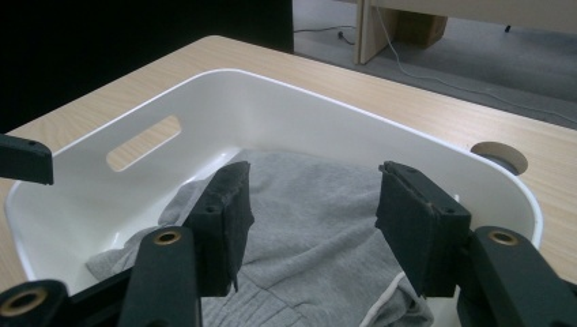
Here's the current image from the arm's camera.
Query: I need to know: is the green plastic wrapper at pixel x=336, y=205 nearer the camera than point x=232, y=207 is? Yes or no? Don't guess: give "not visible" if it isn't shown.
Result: not visible
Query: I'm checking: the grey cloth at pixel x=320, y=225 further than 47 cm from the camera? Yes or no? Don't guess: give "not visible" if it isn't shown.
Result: no
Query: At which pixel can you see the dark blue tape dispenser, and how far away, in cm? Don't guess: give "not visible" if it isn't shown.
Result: not visible
